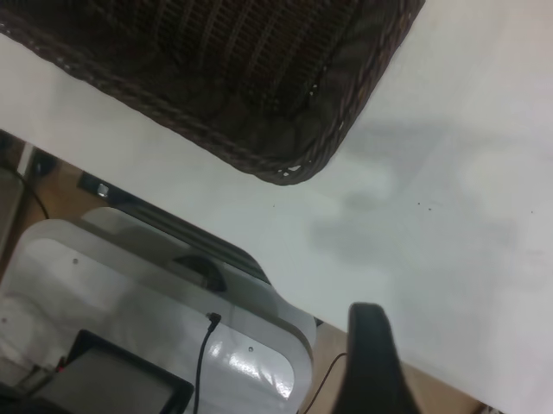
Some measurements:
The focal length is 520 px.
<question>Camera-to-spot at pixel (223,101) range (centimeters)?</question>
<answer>The camera is 39.6 centimeters from the spot at pixel (223,101).</answer>
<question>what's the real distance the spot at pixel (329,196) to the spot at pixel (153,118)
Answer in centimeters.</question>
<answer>Close to 16.3 centimeters.</answer>
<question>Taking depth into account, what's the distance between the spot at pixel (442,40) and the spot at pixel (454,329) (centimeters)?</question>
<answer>~23.6 centimeters</answer>
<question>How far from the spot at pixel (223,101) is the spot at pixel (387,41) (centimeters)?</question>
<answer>Roughly 13.1 centimeters.</answer>
